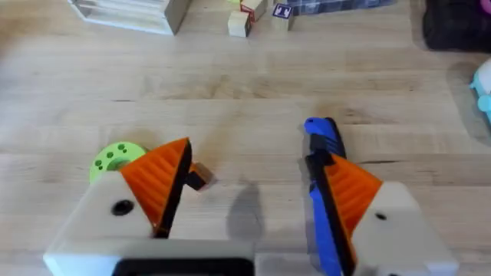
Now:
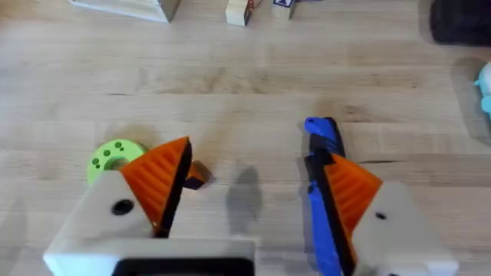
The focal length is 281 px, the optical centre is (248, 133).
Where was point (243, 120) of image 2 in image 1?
[244, 123]
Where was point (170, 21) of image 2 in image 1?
[176, 33]
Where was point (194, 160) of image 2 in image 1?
[196, 162]
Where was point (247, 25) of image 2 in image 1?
[248, 36]
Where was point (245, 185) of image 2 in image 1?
[246, 186]
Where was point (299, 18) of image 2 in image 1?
[298, 29]
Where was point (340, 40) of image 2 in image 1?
[337, 48]
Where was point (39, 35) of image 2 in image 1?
[51, 48]
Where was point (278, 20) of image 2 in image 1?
[278, 31]
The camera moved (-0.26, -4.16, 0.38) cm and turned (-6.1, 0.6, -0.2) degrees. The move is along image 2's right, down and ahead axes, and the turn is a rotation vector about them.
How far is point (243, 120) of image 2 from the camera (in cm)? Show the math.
Match in image 1: (244, 123)
Lens distortion: small
Corrected for the turn = (244, 123) rotated by (6.1, -0.6, 0.2) degrees = (241, 93)
Shift in y = 93 - 120 = -27 px
Pixels from centre = 93 - 133 = -40 px
Depth = (focal length · move down - pixels from centre · move ahead) / shift = (281 · (-4.16) - (-40) · 0.38) / (-27) = (-1168.96 - (-15.2)) / (-27) = -1153.76 / (-27) = 42.7 cm
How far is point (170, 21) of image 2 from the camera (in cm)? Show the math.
Match in image 1: (176, 33)
Lens distortion: small
Corrected for the turn = (176, 33) rotated by (6.1, -0.6, 0.2) degrees = (170, -3)
Shift in y = -3 - 21 = -24 px
Pixels from centre = -3 - 133 = -136 px
Depth = (focal length · move down - pixels from centre · move ahead) / shift = (281 · (-4.16) - (-136) · 0.38) / (-24) = (-1168.96 - (-51.68)) / (-24) = -1117.28 / (-24) = 46.6 cm
